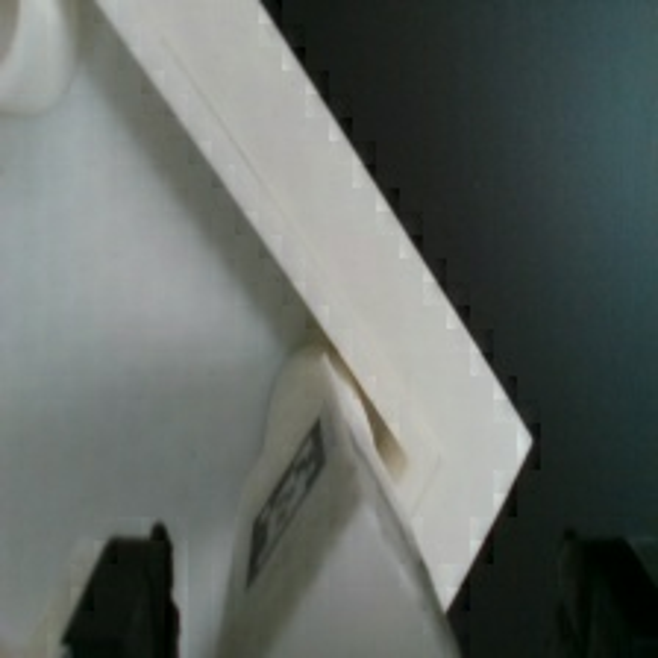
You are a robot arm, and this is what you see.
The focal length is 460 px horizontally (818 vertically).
### camera to the spot at column 524, row 418 distance pls
I need it in centimetres. Return JSON.
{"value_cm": 16.9}

### camera to the spot at column 389, row 51 distance pls
I need it in centimetres. Return JSON.
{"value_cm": 15.2}

### camera to the spot at column 477, row 603 distance pls
I need it in centimetres. Return JSON.
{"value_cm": 17.6}

### camera to the spot at column 351, row 565 distance pls
I need it in centimetres. Return JSON.
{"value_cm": 6.9}

### camera to the spot at column 509, row 171 distance pls
I need it in centimetres. Return JSON.
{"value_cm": 15.9}

### camera to the spot at column 345, row 591 distance pls
I need it in centimetres. Return JSON.
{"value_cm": 6.9}

